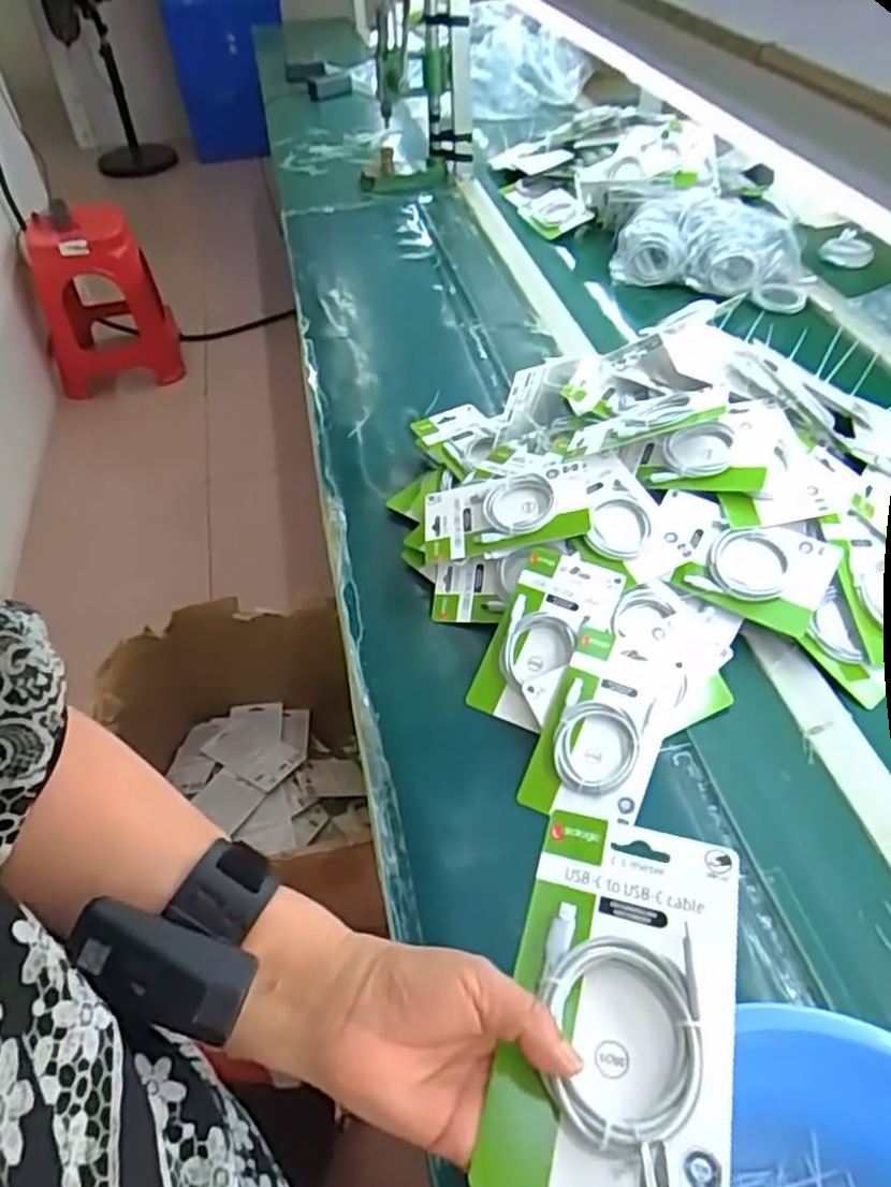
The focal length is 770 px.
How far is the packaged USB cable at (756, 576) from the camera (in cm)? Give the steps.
Edge pixels: (677, 567), (810, 624)
Real span ≈ 14.8 cm
Span in pixels = √((810 - 677)² + (624 - 567)²) = 145 px
Distance from the camera = focal length × real span / span in pixels = 770 × 14.8 / 145 = 78.6 cm
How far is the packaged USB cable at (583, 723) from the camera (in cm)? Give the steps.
Edge pixels: (611, 644), (544, 814)
Real span ≈ 16.7 cm
Span in pixels = √((611 - 544)² + (814 - 644)²) = 183 px
Distance from the camera = focal length × real span / span in pixels = 770 × 16.7 / 183 = 70.3 cm
